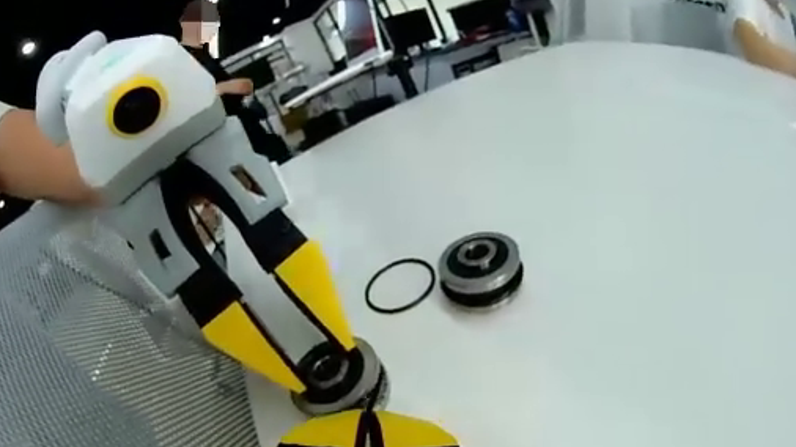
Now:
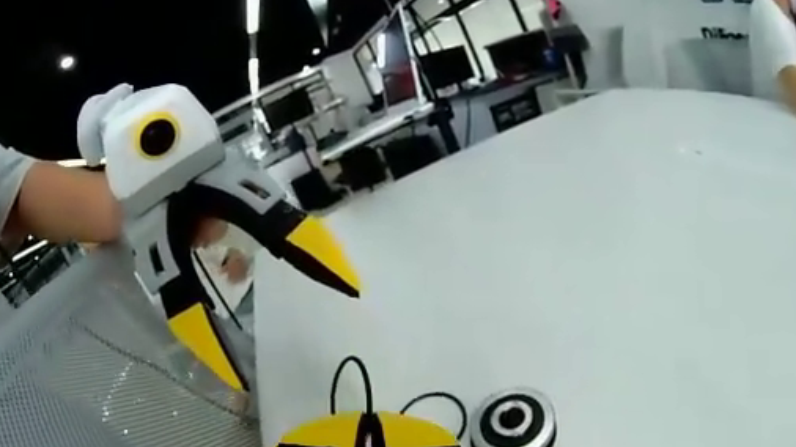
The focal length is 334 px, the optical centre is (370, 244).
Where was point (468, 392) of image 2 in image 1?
[431, 261]
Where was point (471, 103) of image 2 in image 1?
[431, 60]
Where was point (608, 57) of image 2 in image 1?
[571, 18]
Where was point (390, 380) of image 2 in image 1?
[358, 263]
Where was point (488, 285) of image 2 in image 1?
[445, 183]
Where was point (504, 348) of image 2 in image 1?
[462, 225]
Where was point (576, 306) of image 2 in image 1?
[528, 189]
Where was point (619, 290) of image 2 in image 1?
[568, 175]
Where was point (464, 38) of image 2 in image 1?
[427, 2]
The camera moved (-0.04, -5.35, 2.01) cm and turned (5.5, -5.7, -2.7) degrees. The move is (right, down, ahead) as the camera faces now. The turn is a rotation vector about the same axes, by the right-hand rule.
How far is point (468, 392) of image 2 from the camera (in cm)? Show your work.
Match in image 1: (431, 261)
Lens distortion: too large to triangulate
Depth by eye ≈ 17.3 cm
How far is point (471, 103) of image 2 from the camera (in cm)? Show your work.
Match in image 1: (431, 60)
Lens distortion: too large to triangulate
Depth by eye ≈ 158.7 cm
